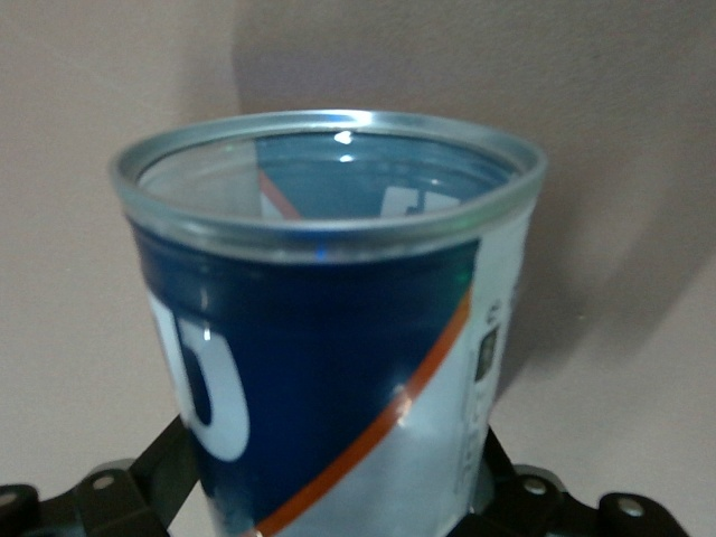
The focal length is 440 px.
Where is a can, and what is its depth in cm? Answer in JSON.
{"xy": [331, 252], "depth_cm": 8.2}
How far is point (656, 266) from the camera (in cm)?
12.0
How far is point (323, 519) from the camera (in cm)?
10.6
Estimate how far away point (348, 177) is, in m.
0.116
